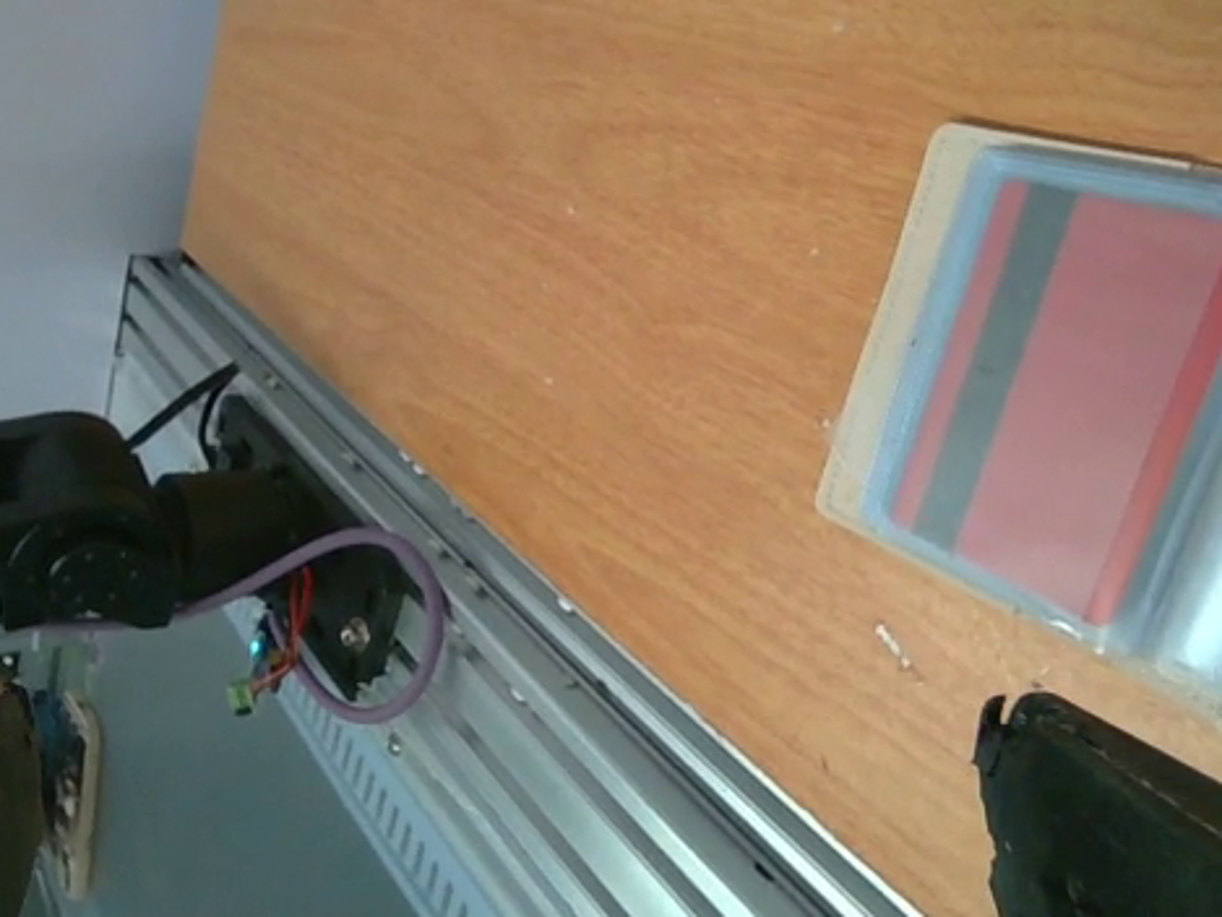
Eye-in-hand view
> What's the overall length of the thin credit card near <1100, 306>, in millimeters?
84
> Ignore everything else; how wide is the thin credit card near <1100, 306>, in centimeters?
5.3
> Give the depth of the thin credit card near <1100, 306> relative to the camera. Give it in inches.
8.4
